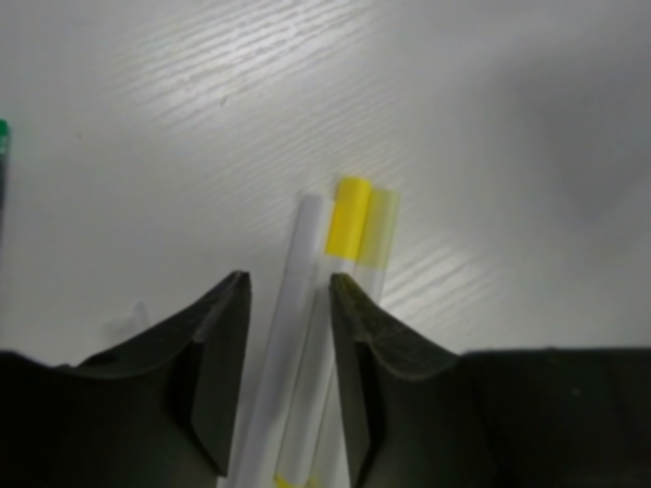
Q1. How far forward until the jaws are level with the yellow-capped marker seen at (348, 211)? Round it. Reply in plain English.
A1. Along where the gripper points, the separation between its tips and the yellow-capped marker seen at (348, 211) is 3 cm.

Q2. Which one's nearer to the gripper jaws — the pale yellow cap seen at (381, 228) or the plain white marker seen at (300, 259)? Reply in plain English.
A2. From the fingertips, the nearer of the pale yellow cap seen at (381, 228) and the plain white marker seen at (300, 259) is the plain white marker.

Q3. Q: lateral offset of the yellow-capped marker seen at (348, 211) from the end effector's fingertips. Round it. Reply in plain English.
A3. In the left-right direction, the yellow-capped marker seen at (348, 211) is displaced from the claw by 2 cm to the right.

